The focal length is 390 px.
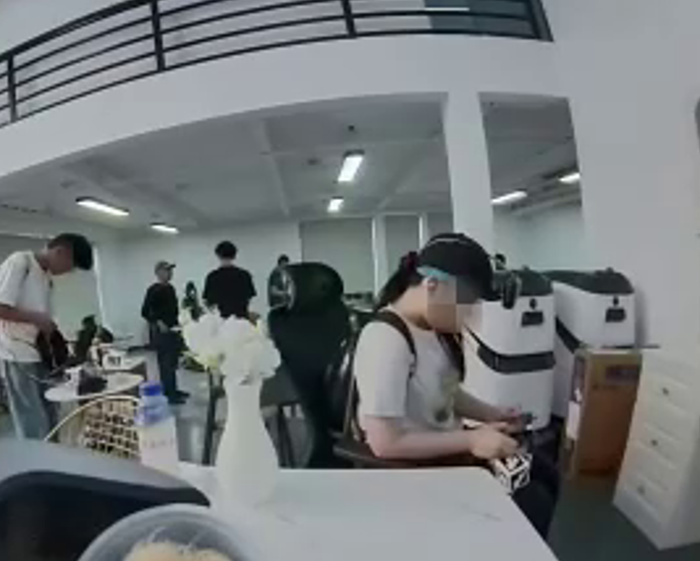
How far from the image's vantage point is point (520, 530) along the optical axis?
530 mm

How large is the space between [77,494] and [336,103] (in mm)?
3227

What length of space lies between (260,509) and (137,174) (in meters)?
4.591

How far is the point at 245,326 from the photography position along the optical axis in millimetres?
544

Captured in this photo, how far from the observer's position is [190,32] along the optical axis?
9.731 ft

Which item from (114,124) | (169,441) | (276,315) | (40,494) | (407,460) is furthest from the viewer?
(114,124)

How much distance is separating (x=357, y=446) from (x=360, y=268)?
5382 millimetres

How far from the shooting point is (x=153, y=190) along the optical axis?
4723mm

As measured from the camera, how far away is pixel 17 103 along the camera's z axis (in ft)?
9.067

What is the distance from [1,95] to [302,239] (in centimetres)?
446.2

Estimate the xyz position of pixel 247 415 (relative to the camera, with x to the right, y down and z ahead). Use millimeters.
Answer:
(-145, 201, 562)

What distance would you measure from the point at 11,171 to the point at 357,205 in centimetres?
462.7

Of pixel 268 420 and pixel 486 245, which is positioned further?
pixel 486 245

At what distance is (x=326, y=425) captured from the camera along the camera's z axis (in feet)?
4.207

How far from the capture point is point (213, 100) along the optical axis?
2832 mm

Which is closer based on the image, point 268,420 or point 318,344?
point 318,344

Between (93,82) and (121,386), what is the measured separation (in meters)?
2.835

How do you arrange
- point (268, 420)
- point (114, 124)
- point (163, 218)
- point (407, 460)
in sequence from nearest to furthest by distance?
point (407, 460) < point (268, 420) < point (114, 124) < point (163, 218)

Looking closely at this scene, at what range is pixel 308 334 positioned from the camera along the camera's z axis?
1410 mm

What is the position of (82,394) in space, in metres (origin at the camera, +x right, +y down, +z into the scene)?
(-1.137, 0.473, 1.396)

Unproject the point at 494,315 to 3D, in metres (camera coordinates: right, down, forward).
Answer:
(0.735, 0.160, 2.146)

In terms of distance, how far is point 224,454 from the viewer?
0.554 meters

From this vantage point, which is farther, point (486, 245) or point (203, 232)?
point (203, 232)
